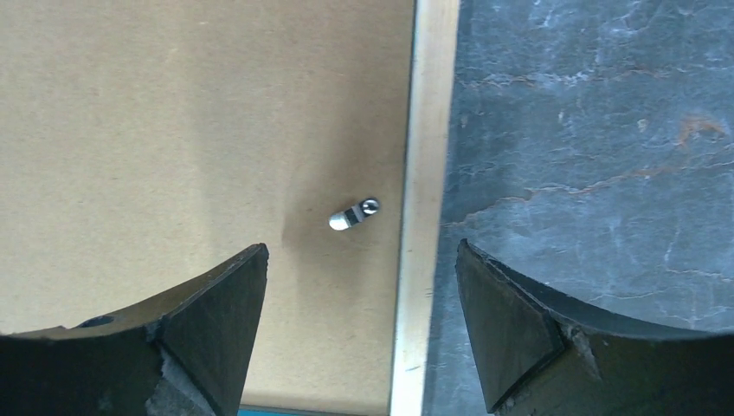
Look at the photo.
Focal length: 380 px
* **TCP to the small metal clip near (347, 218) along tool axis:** 0.7 inches
